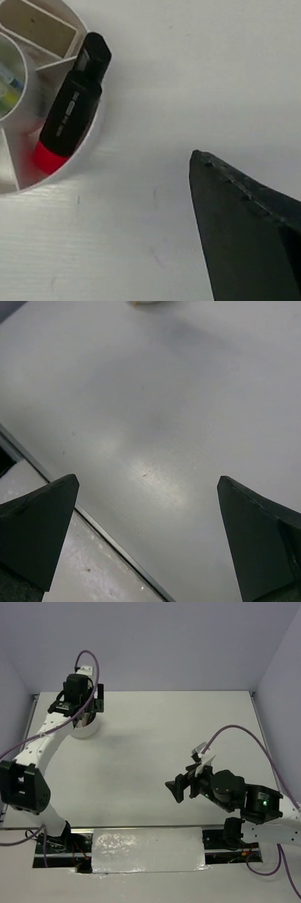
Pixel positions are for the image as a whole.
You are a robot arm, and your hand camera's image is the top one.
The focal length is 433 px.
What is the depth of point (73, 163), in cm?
36.4
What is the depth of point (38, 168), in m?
0.296
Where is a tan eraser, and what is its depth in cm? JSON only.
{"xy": [35, 23], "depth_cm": 31.2}
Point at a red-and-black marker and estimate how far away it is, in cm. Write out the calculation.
Location: (71, 106)
Edge pixels: (56, 96), (93, 113)
Apparent span = sqrt((93 - 56)^2 + (113 - 96)^2) = 41 px
Actual span: about 2.6 cm
Depth = focal length * actual span / apparent span = 433 * 2.6 / 41 = 27.5 cm
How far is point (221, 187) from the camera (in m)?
0.113
